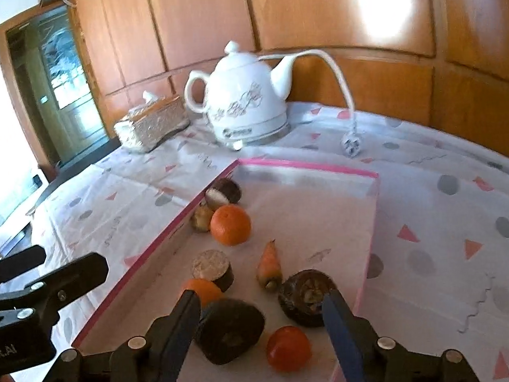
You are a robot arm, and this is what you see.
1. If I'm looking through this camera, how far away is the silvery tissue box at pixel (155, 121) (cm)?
Measured from the camera, the silvery tissue box at pixel (155, 121) is 51.3 cm away.
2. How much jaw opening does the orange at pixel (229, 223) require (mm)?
A gripper closing on the orange at pixel (229, 223) needs an opening of about 38 mm.
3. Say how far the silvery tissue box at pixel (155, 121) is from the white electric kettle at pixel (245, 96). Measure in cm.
Straight-line distance, the silvery tissue box at pixel (155, 121) to the white electric kettle at pixel (245, 96): 27.5 cm.
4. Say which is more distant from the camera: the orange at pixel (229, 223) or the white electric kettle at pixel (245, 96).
Of the pair the orange at pixel (229, 223) and the white electric kettle at pixel (245, 96), the one farther out is the white electric kettle.
